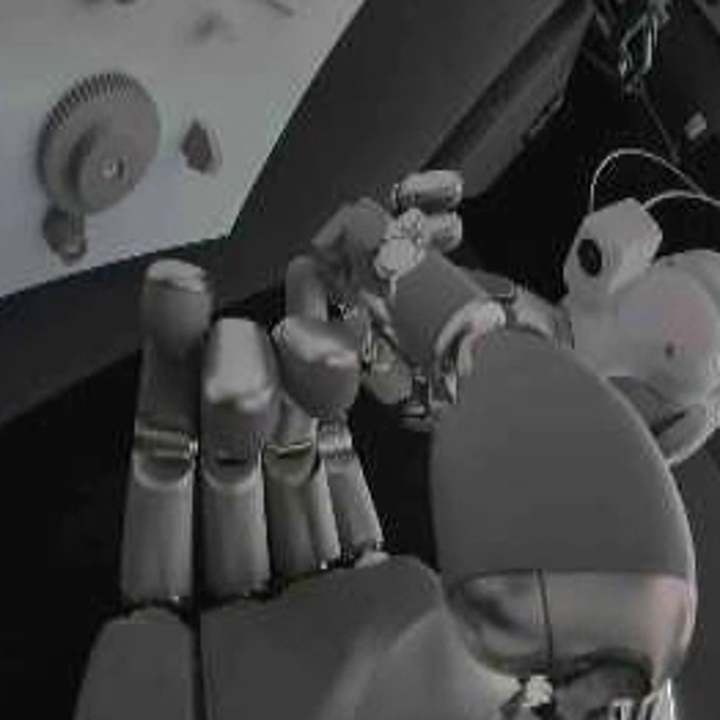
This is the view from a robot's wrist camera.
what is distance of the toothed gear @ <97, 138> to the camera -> 12.5 cm.
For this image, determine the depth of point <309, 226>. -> 46.9 cm.
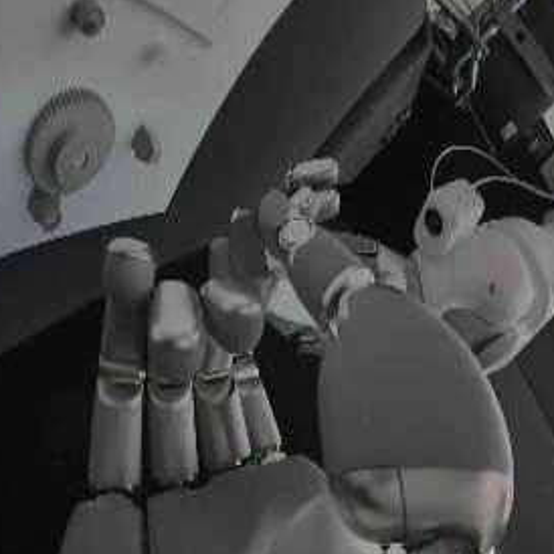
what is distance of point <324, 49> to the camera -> 32.2 cm.
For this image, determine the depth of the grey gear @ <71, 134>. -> 12.4 cm.
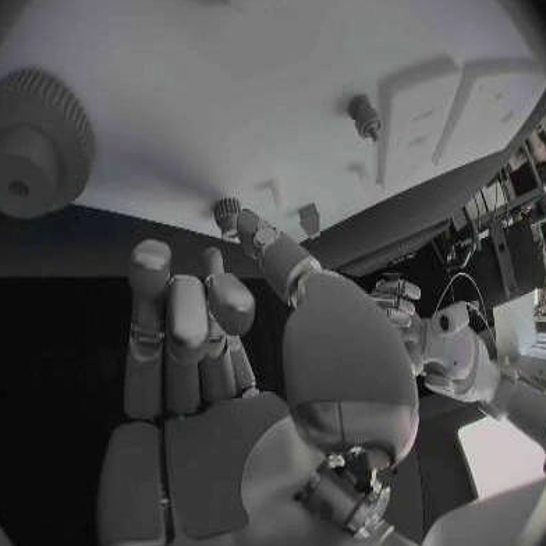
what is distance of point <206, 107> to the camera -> 6.7 cm.
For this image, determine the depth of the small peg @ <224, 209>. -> 12.9 cm.
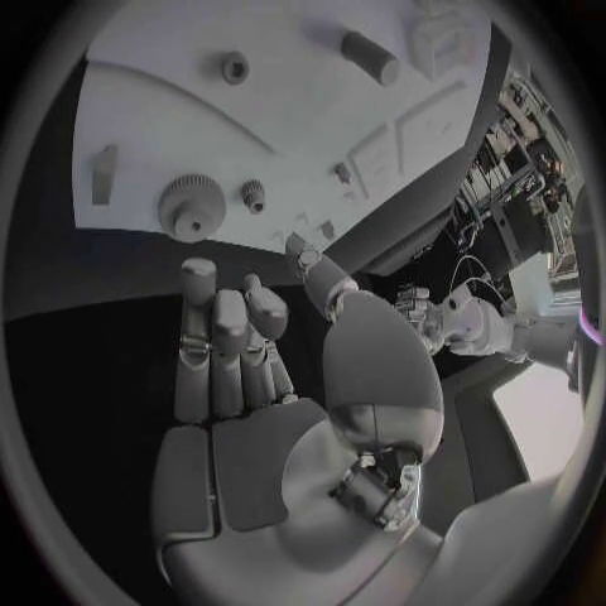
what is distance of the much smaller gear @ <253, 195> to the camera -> 13.7 cm.
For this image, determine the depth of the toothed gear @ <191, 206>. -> 10.9 cm.
